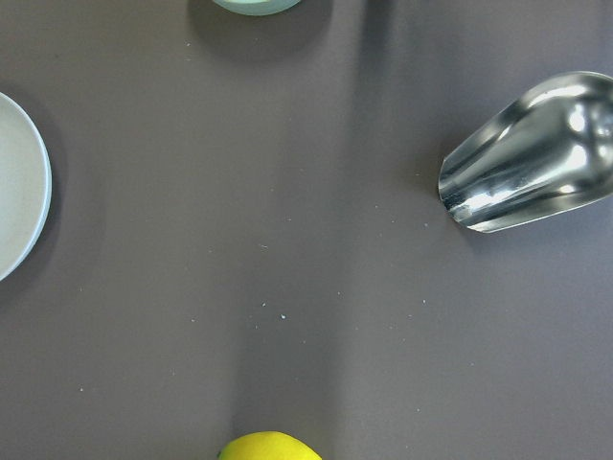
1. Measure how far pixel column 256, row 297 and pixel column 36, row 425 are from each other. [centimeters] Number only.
23.1
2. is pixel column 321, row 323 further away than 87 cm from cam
Nope
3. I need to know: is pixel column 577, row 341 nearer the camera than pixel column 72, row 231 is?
Yep
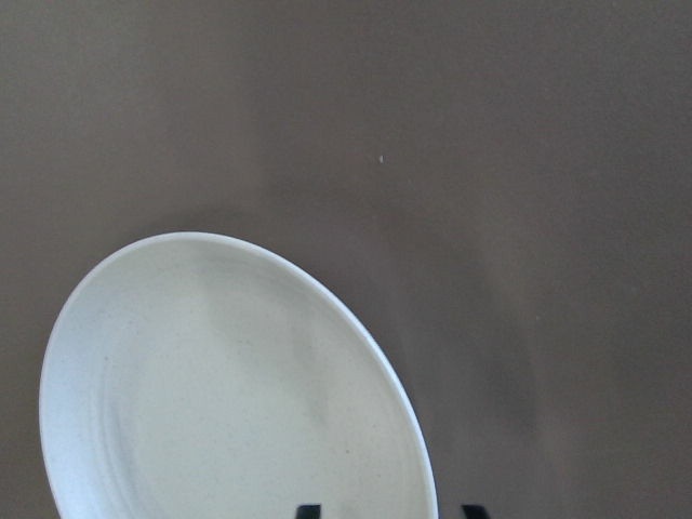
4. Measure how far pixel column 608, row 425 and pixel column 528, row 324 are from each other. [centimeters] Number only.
4.2
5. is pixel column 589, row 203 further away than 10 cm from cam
Yep
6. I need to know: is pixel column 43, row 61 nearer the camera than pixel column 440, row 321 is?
Nope
